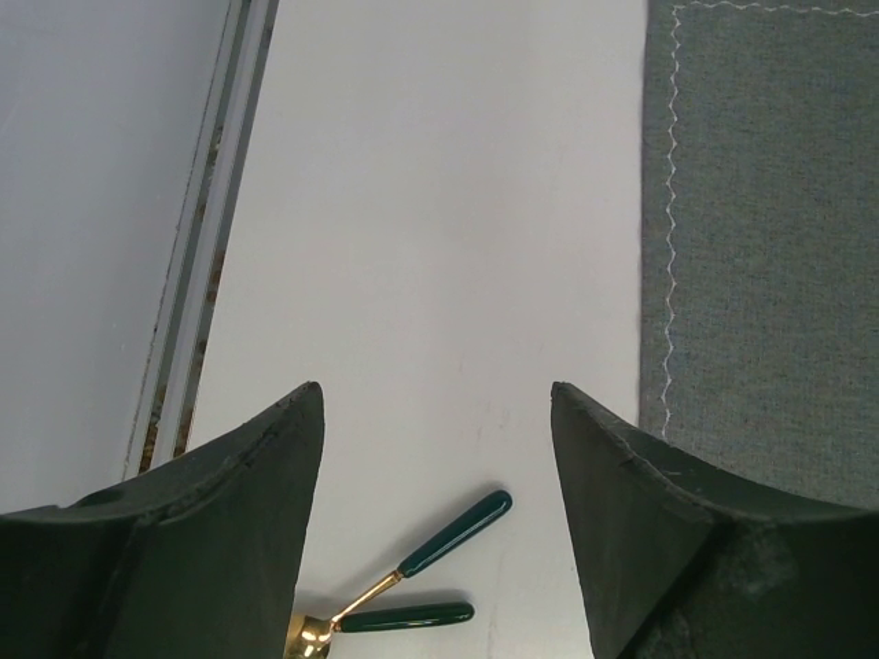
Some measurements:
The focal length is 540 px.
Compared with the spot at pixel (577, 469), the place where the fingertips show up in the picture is higher.
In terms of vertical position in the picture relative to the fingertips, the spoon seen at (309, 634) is further down.
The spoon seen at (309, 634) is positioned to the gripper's left.
